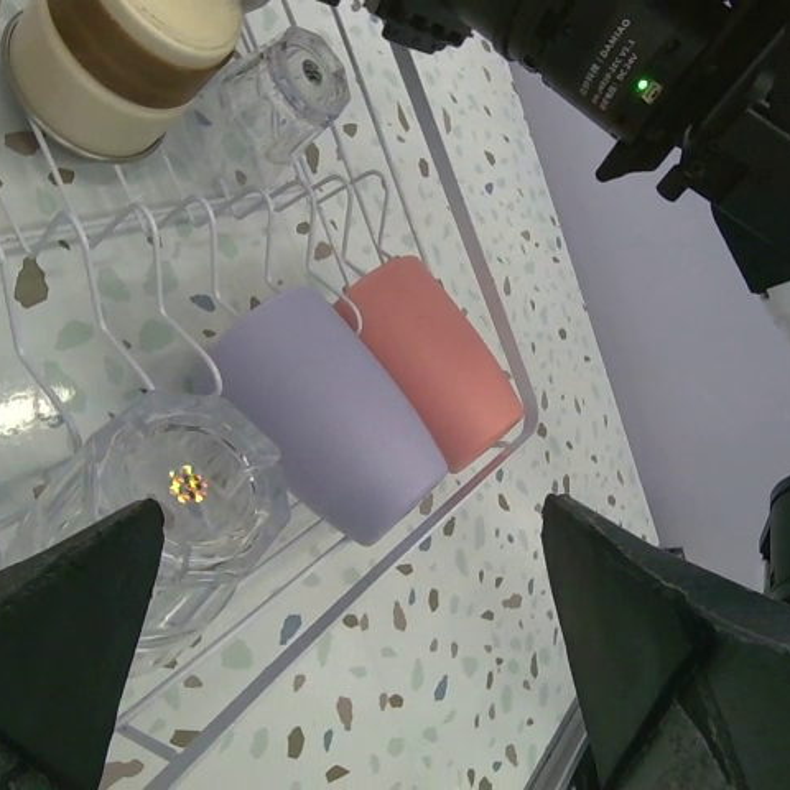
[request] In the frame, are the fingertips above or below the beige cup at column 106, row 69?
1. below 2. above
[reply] 1.
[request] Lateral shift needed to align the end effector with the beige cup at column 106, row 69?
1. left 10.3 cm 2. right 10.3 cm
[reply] 1.
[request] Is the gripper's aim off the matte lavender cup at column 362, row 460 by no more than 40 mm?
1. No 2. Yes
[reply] 1.
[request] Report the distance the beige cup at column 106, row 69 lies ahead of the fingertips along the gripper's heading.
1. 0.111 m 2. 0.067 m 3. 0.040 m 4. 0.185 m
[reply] 4.
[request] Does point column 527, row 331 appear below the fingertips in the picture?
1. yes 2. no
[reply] 2.
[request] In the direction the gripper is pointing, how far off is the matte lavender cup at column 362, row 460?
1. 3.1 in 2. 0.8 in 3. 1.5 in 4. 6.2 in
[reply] 1.
